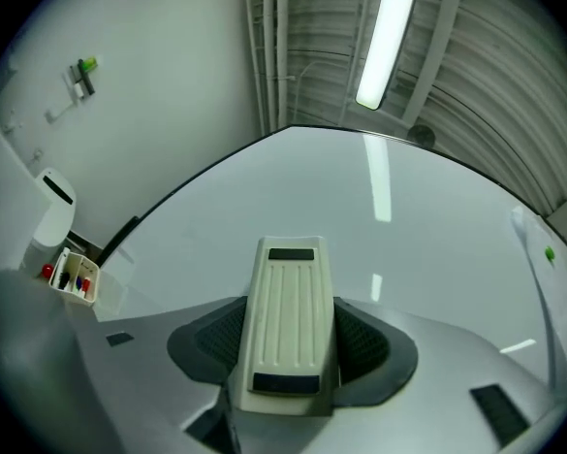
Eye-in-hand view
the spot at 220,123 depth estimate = 1461 mm
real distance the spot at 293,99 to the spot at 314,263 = 2016 mm
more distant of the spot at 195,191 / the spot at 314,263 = the spot at 195,191
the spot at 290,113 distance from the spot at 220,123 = 867 mm
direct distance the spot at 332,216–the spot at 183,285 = 191 mm
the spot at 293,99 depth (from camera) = 1408 mm
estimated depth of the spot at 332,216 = 165 mm
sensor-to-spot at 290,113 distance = 1580 mm
